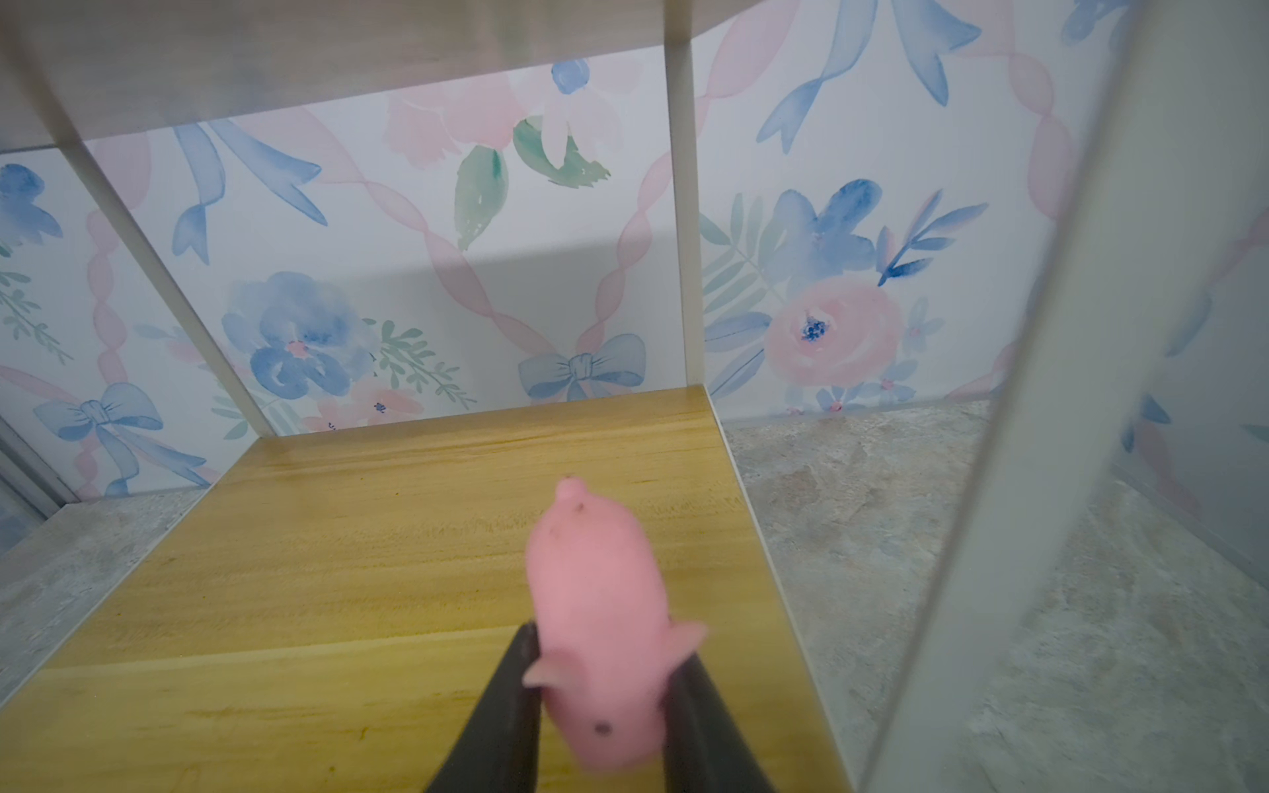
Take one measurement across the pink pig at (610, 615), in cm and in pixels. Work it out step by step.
True span ≈ 2.9 cm
Endpoints: (529, 668), (662, 582)
Apparent span = √((662 − 529)² + (668 − 582)²) = 158 px
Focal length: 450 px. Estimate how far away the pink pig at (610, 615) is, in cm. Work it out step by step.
Distance = focal length × true span ÷ apparent span = 450 × 2.9 ÷ 158 = 8.3 cm
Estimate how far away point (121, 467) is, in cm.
56.1
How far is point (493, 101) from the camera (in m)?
0.38
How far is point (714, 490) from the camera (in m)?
0.20
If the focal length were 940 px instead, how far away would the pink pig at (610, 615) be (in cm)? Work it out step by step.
Distance = focal length × true span ÷ apparent span = 940 × 2.9 ÷ 158 = 17.3 cm
